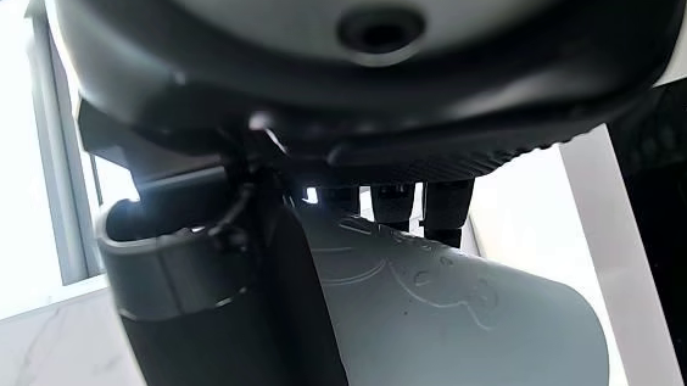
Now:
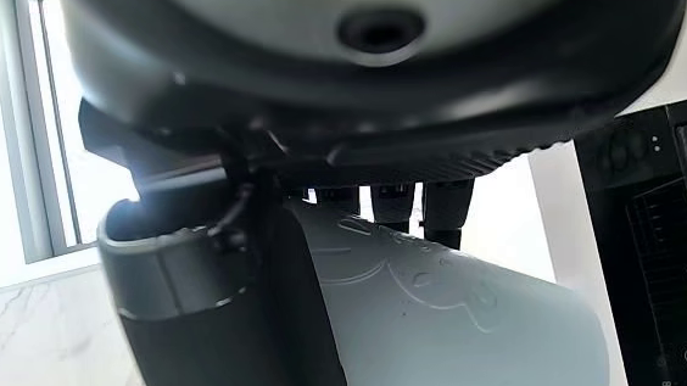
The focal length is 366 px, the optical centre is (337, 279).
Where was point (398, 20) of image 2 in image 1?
on the gripper
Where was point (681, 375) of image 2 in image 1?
out of view
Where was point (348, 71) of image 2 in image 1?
on the gripper
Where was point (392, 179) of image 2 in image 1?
on the gripper
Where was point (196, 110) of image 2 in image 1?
on the gripper
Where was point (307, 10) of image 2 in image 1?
on the gripper
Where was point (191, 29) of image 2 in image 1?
on the gripper
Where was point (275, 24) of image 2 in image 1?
on the gripper
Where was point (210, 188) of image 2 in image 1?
on the gripper
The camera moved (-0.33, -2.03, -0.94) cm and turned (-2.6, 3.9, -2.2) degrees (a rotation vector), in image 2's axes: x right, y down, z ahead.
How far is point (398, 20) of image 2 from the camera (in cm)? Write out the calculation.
Same point in image 1: it moves with the camera, so can't triangulate
Estimated depth ~ 4.3 cm
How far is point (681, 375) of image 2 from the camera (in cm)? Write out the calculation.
Same point in image 1: out of view, so can't triangulate
Estimated depth ~ 33.6 cm
